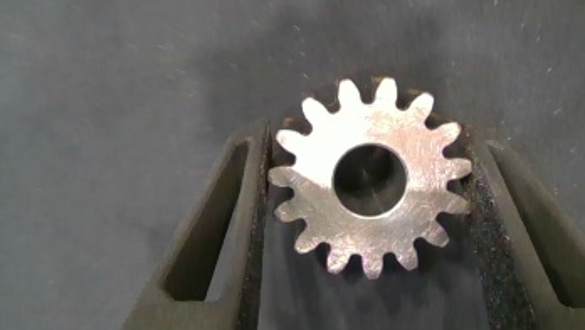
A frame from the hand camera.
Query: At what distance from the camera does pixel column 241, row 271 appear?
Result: 3.3 inches
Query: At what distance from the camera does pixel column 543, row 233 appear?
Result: 3.6 inches
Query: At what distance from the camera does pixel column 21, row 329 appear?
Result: 5.9 inches
